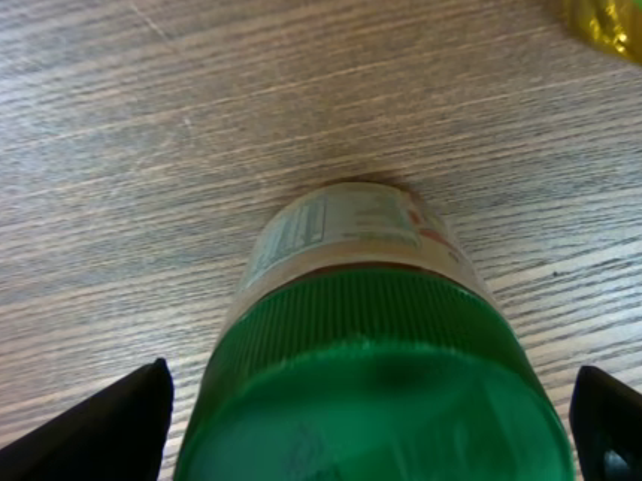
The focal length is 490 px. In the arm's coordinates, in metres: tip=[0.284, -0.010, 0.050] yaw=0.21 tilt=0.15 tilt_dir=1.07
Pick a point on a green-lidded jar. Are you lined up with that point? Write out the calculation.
Green-lidded jar: at (371, 383)
Spot straight below the gripper: (353, 259)
Error right in the image: about -0.001 m
Error up in the image: about 0.018 m (measured parallel to the ground, though from here the point appears below the landing spot)
Image right, in the arm's axes = (cos(yaw), sin(yaw)) = (cos(0.21), sin(0.21)) = (0.978, 0.208)
Image up, in the arm's axes = (-sin(yaw), cos(yaw)) = (-0.208, 0.978)
Move = error right * image right + error up * image up = -0.001 * (0.978, 0.208) + 0.018 * (-0.208, 0.978) = (-0.005, 0.017) m
Target = tip + move = (0.284, -0.010) + (-0.005, 0.017) = (0.279, 0.007) m
Length of the move = sqrt((-0.005)^2 + 0.017^2) = 0.018 m
Lined up (within 0.02 m)? 0.018 < 0.02, so yes
